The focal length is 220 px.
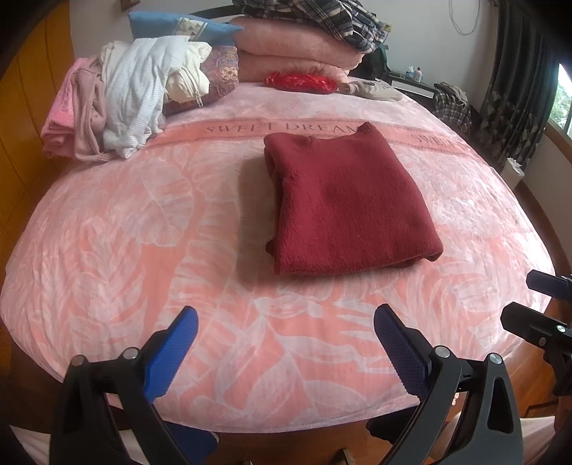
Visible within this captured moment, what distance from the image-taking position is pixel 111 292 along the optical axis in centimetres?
24.1

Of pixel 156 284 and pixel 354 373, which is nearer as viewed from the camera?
pixel 354 373

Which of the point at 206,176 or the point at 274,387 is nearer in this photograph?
the point at 274,387

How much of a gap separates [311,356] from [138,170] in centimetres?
52.0

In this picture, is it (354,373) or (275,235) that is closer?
(354,373)

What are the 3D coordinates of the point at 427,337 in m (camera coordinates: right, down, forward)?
(0.171, 0.113, 0.207)

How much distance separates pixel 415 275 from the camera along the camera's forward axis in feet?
0.850

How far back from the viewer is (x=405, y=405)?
181 millimetres

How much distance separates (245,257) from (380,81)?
4.742ft

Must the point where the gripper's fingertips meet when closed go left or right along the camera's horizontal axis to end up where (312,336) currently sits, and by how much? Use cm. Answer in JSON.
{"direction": "right", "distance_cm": 3.0}

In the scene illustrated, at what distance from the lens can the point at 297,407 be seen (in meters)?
0.177

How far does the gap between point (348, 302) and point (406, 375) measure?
177 millimetres

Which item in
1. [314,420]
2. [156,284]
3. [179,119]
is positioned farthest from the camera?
[179,119]

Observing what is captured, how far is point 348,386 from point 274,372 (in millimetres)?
79

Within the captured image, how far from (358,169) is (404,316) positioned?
8.39 inches

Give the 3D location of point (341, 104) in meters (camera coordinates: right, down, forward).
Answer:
(0.188, -0.463, 0.612)

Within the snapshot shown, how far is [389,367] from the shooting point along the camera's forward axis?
194 mm

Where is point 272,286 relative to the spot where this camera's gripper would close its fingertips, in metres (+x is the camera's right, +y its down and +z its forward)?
(-0.015, 0.017, 0.128)

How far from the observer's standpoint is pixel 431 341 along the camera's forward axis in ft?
0.668

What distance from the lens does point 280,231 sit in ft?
0.742

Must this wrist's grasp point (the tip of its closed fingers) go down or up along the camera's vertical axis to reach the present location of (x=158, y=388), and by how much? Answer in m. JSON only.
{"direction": "down", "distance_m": 0.021}

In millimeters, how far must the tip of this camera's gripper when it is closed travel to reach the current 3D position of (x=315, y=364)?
121

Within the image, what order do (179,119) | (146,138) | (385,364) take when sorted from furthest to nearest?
(179,119) > (146,138) > (385,364)

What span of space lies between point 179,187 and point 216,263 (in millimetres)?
188

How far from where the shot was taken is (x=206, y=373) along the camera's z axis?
19.2 cm

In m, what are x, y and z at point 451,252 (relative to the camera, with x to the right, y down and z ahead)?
(0.266, 0.014, 0.278)

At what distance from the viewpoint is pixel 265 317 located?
0.236m
